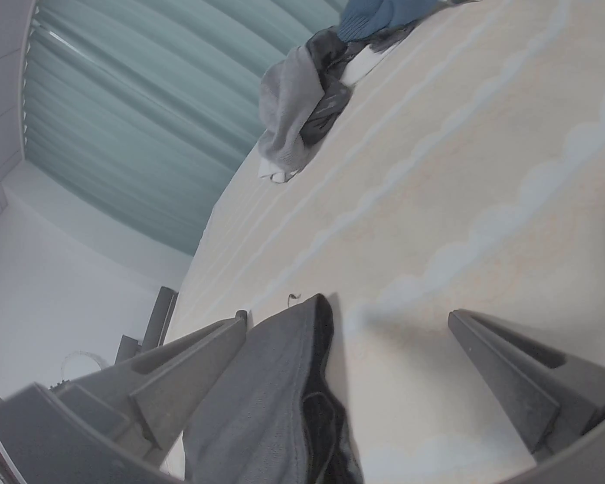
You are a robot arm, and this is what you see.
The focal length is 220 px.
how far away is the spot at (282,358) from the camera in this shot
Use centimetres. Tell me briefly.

About 13.8 centimeters.

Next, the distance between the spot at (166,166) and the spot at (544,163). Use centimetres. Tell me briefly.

216.4 centimeters or so.

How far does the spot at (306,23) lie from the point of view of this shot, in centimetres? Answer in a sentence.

It's about 92.8 centimeters away.

